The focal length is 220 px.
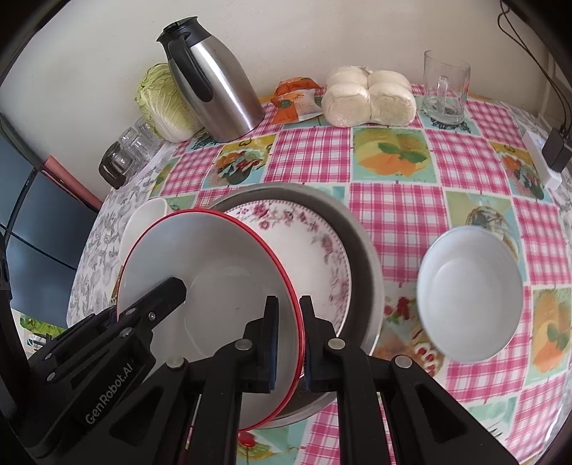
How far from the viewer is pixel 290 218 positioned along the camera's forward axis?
0.705 ft

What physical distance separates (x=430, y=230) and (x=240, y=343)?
0.23 meters

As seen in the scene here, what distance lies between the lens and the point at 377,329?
5.22 inches

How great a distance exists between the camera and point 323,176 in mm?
281

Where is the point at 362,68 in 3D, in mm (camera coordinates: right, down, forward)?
(135, -310, 271)

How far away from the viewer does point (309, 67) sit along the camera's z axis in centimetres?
38.0

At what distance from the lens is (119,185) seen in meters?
0.48

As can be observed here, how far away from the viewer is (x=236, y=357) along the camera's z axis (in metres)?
0.07

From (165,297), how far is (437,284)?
21.4cm

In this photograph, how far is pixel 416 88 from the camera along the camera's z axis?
12.12 inches

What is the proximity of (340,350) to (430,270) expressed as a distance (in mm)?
135

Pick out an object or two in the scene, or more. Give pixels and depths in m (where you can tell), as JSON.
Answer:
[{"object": "floral plate", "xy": [307, 233], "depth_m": 0.206}, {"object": "glass mug", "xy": [444, 86]}, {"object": "round white bowl", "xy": [468, 293], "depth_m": 0.144}, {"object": "round metal tray", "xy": [361, 250], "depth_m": 0.164}, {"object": "square white bowl", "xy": [143, 218], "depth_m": 0.310}]

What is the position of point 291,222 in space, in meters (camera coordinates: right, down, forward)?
(0.006, -0.023, 0.216)

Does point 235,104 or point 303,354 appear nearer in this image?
point 303,354

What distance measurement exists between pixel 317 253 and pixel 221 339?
112mm

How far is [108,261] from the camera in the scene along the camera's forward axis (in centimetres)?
38.5

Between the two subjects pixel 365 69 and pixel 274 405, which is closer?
pixel 274 405

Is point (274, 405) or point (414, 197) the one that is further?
point (414, 197)
